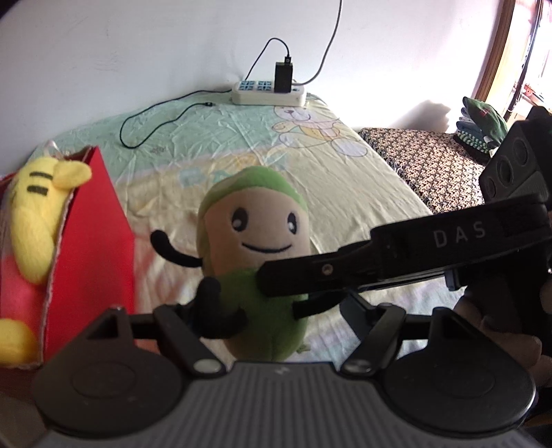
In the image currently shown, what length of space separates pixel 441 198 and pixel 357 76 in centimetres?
44.4

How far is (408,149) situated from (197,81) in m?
0.654

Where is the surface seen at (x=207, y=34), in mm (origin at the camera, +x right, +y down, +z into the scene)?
(-181, -455, 453)

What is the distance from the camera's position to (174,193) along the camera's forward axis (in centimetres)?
32.6

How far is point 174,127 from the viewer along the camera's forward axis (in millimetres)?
447

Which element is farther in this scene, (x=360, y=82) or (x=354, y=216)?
(x=360, y=82)

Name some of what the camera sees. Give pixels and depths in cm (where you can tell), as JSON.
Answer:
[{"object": "open red paper bag", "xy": [92, 241], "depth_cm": 15.4}, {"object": "yellow plush", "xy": [35, 220]}]

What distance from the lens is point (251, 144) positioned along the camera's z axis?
1.374 feet

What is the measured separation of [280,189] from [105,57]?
592 mm

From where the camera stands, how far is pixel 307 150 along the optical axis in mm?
417

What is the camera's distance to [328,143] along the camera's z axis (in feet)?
1.448

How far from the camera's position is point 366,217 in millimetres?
326

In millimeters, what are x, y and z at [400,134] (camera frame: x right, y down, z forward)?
(404, -332, 793)

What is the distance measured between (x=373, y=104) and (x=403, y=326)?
2.846ft

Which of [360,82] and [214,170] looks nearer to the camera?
[214,170]

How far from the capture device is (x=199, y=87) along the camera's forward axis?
552 millimetres

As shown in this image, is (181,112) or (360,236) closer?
(360,236)

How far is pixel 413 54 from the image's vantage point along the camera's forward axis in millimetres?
649
